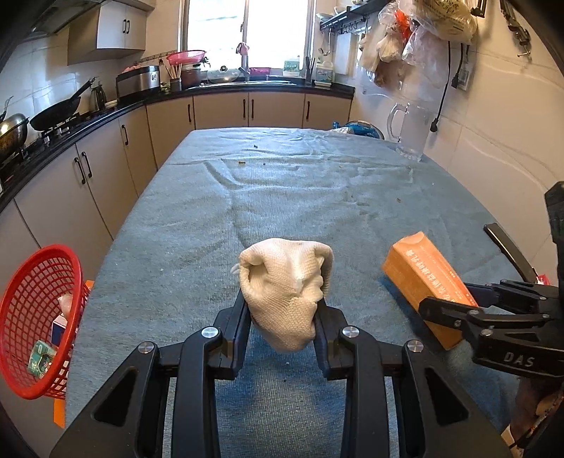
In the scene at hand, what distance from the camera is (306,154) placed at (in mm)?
401

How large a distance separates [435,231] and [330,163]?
0.720 ft

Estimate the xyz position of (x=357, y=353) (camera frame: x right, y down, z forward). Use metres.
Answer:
(0.027, 0.042, 0.065)

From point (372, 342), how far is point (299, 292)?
0.036m

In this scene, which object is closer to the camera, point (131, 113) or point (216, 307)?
point (216, 307)

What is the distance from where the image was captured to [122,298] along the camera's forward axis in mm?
146

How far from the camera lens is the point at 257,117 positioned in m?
1.301

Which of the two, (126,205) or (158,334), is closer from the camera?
(158,334)

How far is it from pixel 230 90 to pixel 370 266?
1420 mm

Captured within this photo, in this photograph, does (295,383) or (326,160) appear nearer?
(295,383)

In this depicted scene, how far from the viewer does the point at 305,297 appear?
0.290 ft

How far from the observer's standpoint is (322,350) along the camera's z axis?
0.073m

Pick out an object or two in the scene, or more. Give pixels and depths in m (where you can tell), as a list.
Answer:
- red mesh basket (34, 317)
- crumpled white knitted cloth (287, 282): 0.085 m

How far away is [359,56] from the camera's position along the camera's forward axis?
1.010 meters

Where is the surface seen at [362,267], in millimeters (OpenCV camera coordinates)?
(80, 32, 198)

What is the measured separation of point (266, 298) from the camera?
0.282 ft

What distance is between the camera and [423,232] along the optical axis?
0.816ft

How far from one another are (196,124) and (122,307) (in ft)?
4.794
